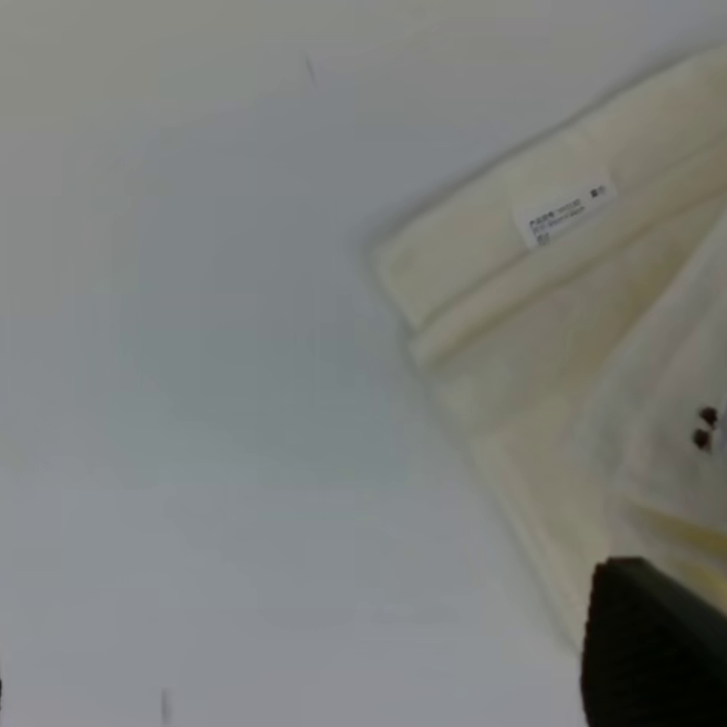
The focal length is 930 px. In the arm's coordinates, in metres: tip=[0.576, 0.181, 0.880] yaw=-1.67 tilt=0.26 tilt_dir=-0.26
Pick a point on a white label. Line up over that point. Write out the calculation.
White label: pixel (563, 211)
Going straight down, the gripper lands at: (255, 406)
Offset right in the picture ≈ 0.087 m
Offset up in the picture ≈ 0.055 m
Picture right, in the arm's axes = (cos(yaw), sin(yaw)) = (cos(-1.67), sin(-1.67)) = (-0.099, -0.995)
Picture up, in the arm's axes = (-sin(yaw), cos(yaw)) = (0.995, -0.099)
Move = offset right × picture right + offset up × picture up = 0.087 × (-0.099, -0.995) + 0.055 × (0.995, -0.099) = (0.046, -0.092) m
New position = tip + move = (0.576, 0.181) + (0.046, -0.092) = (0.622, 0.089) m
Length of the move = √(0.046² + (-0.092)²) = 0.103 m
Lined up already (within 0.02 m)? 0.103 ≥ 0.02, so no
